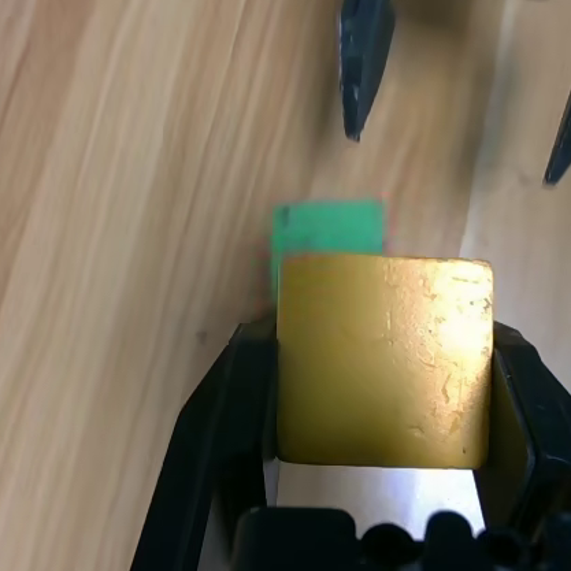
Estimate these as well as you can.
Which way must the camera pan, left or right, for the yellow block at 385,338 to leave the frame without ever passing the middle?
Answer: left
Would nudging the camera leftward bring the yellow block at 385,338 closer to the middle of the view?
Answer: no
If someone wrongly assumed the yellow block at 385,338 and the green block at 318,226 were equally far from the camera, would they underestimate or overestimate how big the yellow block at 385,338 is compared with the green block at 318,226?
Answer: overestimate
